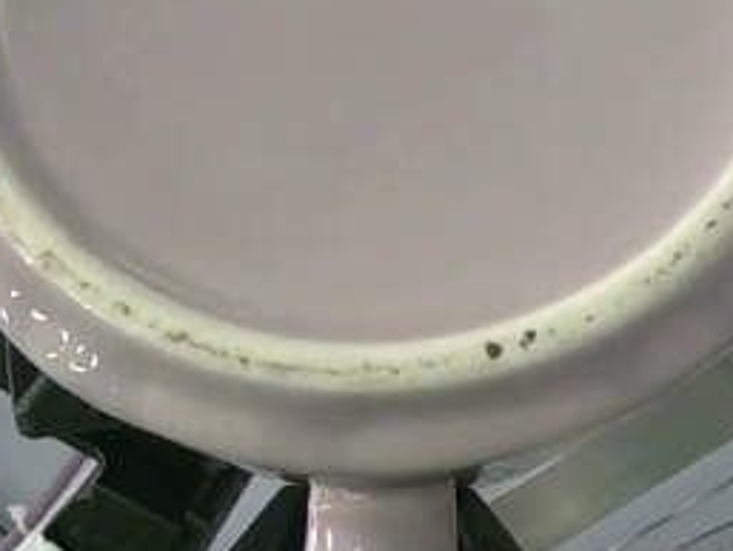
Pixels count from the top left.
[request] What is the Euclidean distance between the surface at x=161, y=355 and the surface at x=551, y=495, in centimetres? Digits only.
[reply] 31.5
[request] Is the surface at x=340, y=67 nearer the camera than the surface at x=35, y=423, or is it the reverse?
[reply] surface at x=340, y=67
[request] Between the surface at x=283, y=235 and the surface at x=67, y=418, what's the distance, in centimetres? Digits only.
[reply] 21.1
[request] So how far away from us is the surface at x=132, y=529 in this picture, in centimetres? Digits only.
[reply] 43.4
